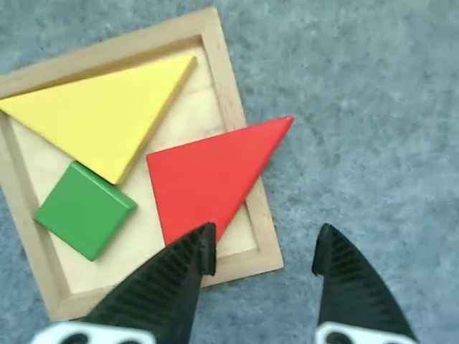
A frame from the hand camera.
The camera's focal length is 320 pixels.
Which way should I push the red triangle near (203, 178) to get it farther from the green square: right or left, from the camera's view?
Answer:
Right.
If the arm picks up the yellow triangle near (101, 118) and sets it down on the red triangle near (203, 178), is its sideways motion in the image leftward?
Answer:
No.
With the gripper at the image centre, which of its sides is less likely to bump the square wooden tray near (72, 282), left or right?
Answer:
Right.
